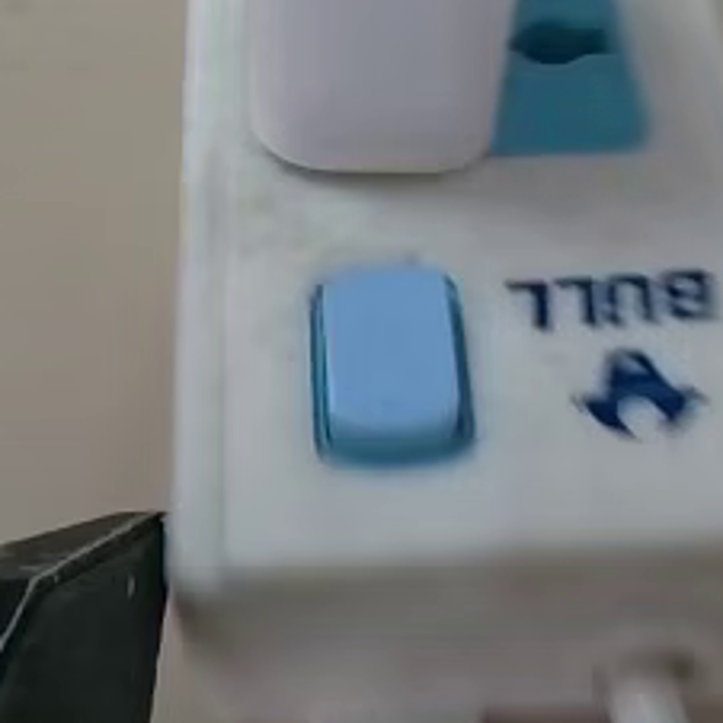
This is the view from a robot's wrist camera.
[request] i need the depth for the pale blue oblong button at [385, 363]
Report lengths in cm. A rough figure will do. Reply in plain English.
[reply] Approximately 10 cm.
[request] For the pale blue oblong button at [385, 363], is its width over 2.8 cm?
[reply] No.
